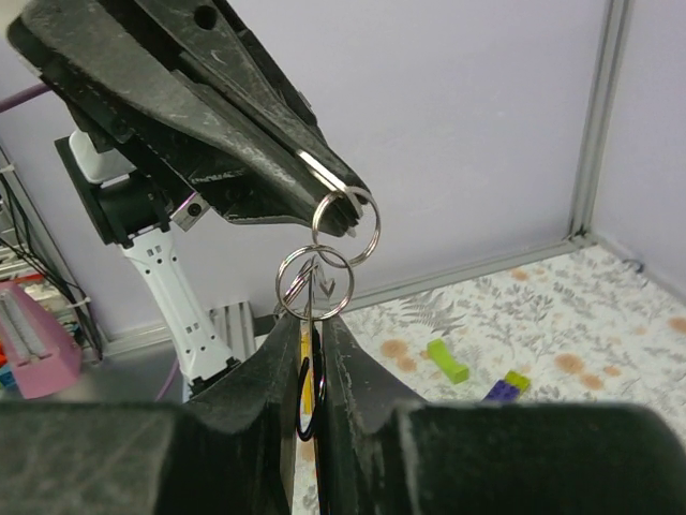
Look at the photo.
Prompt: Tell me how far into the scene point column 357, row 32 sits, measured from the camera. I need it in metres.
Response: 0.721 meters

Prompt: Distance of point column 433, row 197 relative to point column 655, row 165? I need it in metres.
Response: 0.372 meters

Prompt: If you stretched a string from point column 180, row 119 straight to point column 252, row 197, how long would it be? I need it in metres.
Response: 0.048 meters

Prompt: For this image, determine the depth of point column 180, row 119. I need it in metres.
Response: 0.144 meters

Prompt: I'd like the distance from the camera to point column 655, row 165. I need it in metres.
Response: 0.821 meters

